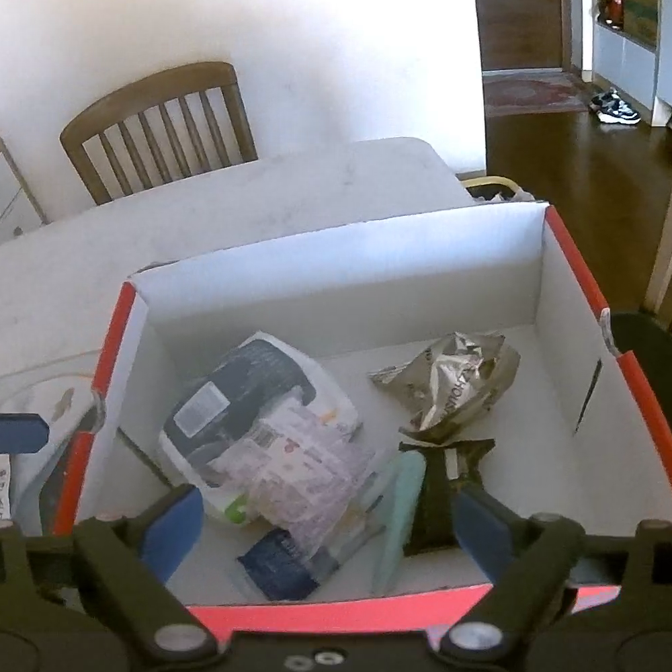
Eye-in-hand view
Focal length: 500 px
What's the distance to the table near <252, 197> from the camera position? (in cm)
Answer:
Roughly 54.6 cm.
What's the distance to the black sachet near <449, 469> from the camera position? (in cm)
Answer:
Roughly 26.5 cm.
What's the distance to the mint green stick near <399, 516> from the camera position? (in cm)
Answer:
Roughly 26.0 cm.
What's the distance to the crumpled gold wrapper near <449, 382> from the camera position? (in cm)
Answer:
Roughly 28.5 cm.
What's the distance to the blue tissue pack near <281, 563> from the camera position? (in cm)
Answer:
Roughly 26.6 cm.
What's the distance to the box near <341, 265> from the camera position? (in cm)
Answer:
Roughly 30.9 cm.
